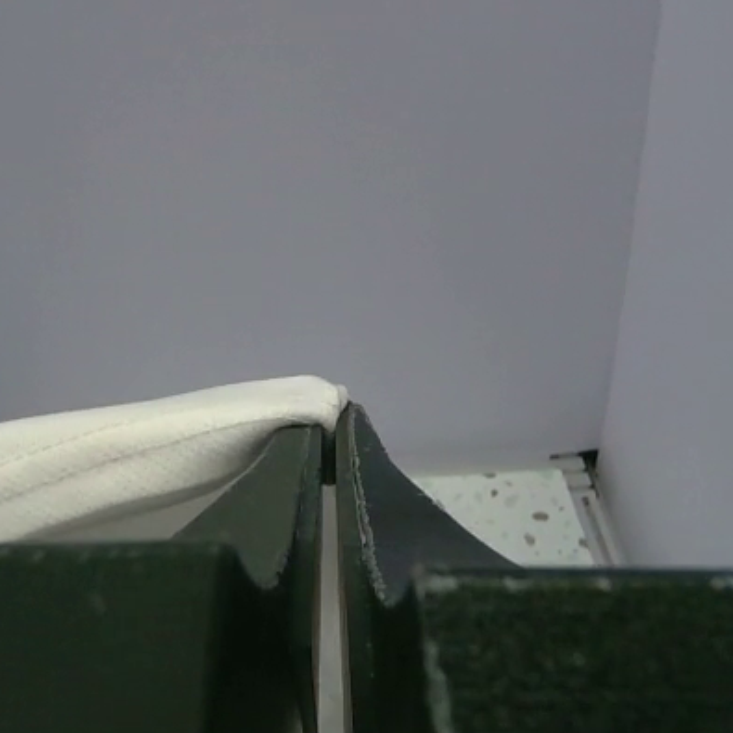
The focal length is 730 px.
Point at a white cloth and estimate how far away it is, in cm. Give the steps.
Pixel: (13, 479)
Endpoints: (27, 420), (49, 527)
Size in pixels = sqrt((49 - 27)^2 + (527 - 420)^2) = 109 px
Physical size ≈ 2.2 cm
Depth = focal length * physical size / size in pixels = 730 * 2.2 / 109 = 14.7 cm
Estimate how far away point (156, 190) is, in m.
0.777
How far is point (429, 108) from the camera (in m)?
0.733
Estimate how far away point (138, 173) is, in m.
0.766
